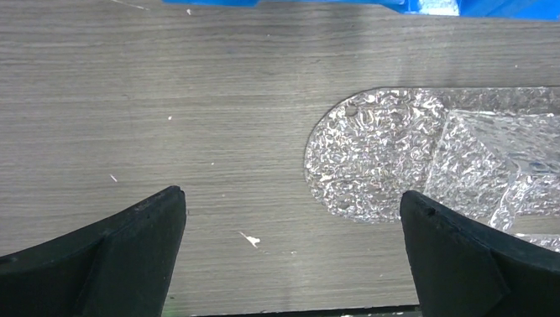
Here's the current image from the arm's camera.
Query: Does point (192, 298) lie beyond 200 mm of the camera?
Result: Yes.
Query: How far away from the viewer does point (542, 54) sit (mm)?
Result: Maybe 235 mm.
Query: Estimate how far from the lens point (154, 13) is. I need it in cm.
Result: Its depth is about 21.9 cm.
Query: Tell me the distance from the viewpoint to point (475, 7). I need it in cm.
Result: Approximately 16.0 cm.
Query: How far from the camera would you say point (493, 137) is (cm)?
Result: Point (493, 137) sits about 21.4 cm away.
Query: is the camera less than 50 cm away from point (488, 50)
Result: Yes.
